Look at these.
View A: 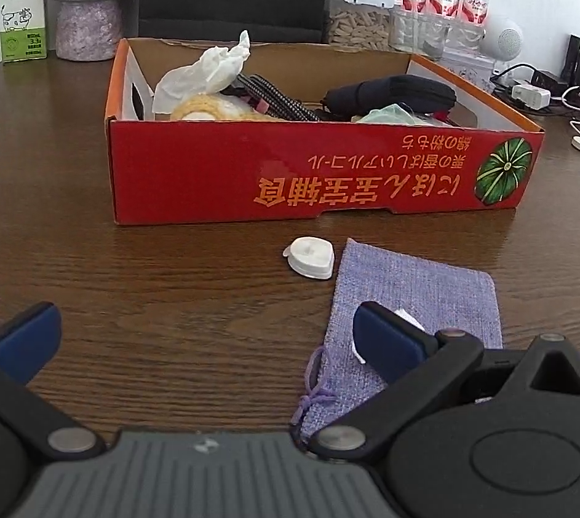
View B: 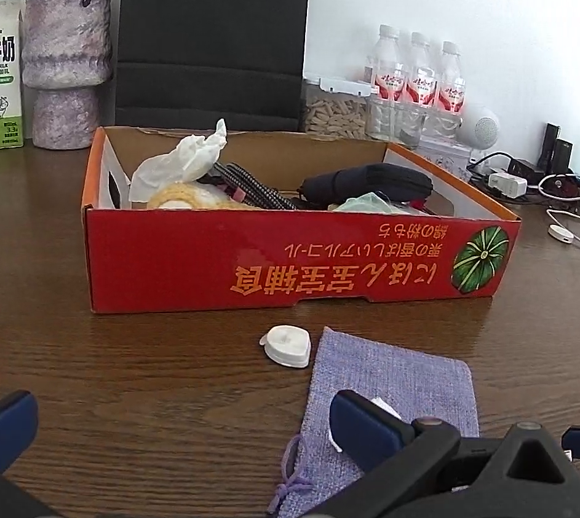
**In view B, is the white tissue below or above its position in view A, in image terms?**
below

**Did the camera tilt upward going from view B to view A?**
no

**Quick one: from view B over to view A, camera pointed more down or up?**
down

